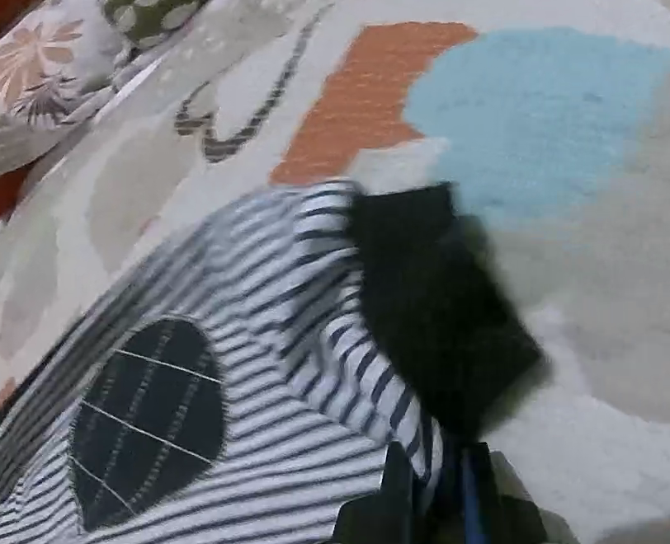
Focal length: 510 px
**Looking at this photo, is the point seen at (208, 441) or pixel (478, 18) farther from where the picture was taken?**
Pixel (478, 18).

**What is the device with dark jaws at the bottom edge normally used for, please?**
Gripping and picking up objects.

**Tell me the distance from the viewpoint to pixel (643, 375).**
~102 millimetres.

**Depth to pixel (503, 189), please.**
~144 millimetres.

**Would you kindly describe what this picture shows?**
A striped garment with a dark oval patch and a dark cuff-like end lies on a colourful patterned cloth, with dark gripper jaws at the bottom edge.

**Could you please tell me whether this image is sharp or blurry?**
The image is rather soft and blurry, especially around the dark cuff-like end of the fabric.

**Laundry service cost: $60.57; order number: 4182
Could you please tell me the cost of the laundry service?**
$60.57

